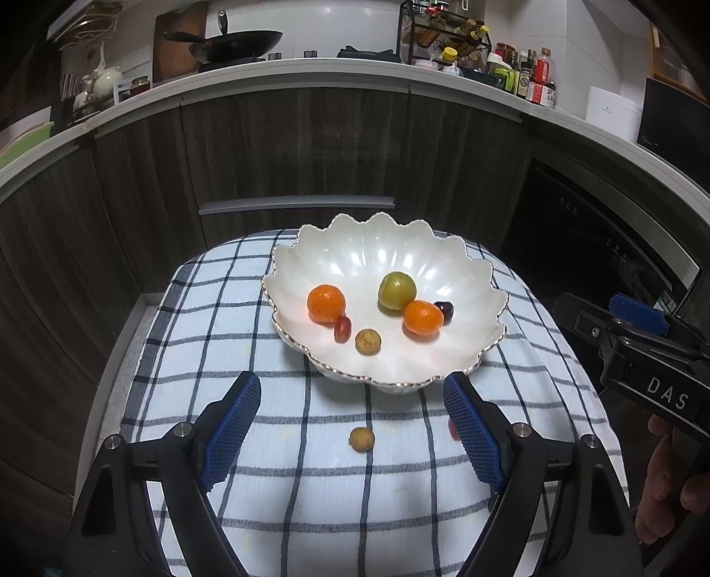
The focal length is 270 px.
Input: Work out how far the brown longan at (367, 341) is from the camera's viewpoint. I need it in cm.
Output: About 28.3 cm.
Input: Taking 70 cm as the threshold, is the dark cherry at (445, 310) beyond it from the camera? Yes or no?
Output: No.
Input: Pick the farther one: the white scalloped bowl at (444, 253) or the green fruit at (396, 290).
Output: The white scalloped bowl.
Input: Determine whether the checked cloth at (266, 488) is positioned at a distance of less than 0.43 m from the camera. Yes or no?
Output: Yes.
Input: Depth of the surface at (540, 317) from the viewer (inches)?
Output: About 13.7 in.
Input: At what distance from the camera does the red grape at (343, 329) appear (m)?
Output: About 0.298 m.
